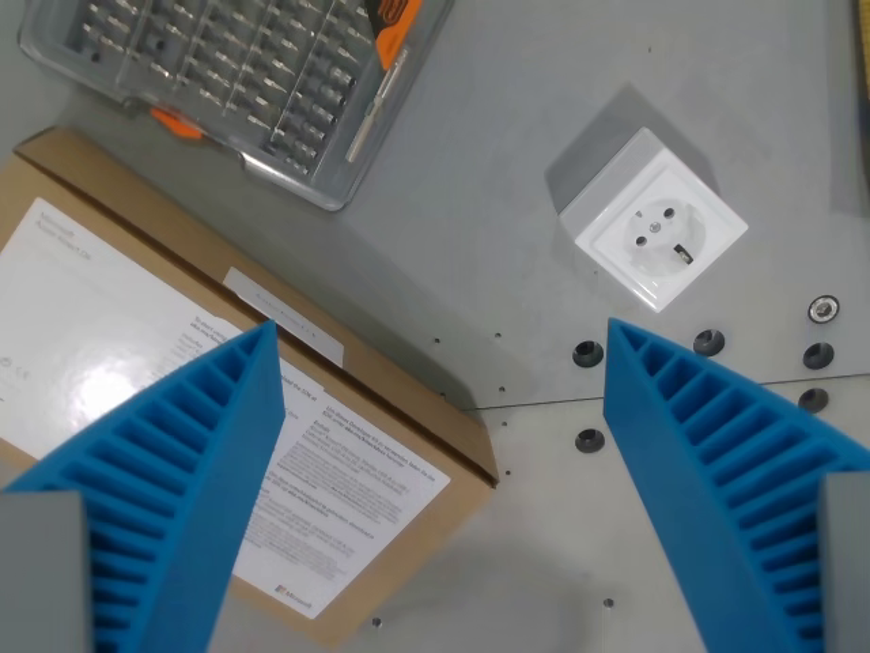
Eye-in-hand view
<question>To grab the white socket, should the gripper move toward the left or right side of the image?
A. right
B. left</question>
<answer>A</answer>
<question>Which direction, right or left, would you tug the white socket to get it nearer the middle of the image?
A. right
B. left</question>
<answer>B</answer>
